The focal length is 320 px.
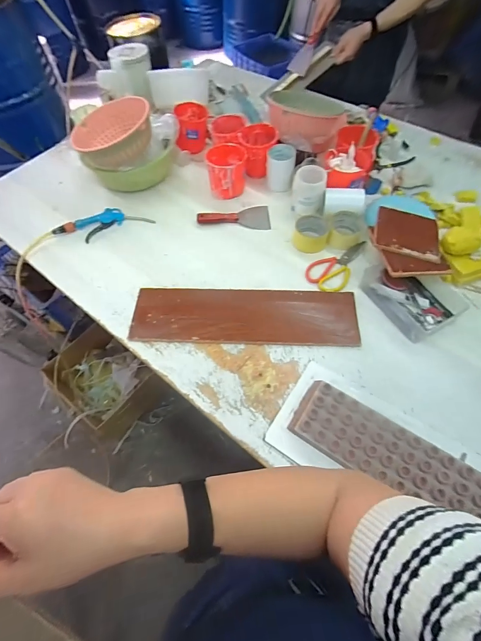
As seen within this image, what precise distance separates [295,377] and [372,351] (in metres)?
0.184

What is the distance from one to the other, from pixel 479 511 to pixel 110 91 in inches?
56.64

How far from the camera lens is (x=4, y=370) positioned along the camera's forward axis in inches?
61.44

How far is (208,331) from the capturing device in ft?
2.444

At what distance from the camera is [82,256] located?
88.1 centimetres

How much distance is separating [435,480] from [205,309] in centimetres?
55.8

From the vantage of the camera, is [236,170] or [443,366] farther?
[236,170]

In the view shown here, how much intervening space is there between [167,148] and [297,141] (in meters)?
0.391

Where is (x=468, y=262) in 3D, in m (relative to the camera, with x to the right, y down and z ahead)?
(0.561, -0.141, 0.800)

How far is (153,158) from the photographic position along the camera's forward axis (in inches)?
38.12

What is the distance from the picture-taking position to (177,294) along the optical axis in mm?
793

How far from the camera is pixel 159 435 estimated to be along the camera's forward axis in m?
1.436

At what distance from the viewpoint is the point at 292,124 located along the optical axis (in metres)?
0.945

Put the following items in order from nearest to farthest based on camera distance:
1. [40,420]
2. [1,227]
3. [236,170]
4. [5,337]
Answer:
1. [236,170]
2. [1,227]
3. [5,337]
4. [40,420]

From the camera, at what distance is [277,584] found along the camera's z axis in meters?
0.379

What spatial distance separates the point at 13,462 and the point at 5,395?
33.2cm

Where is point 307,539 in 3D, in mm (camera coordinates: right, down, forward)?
(59, 195, 282)

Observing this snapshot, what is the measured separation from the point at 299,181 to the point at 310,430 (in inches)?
25.08

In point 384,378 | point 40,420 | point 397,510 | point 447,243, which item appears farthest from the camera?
point 40,420

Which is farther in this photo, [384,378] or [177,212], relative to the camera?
[177,212]

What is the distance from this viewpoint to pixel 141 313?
76.9 centimetres

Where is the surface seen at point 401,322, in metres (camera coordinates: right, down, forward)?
(0.363, 0.005, 0.731)

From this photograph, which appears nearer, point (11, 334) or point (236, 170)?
point (236, 170)
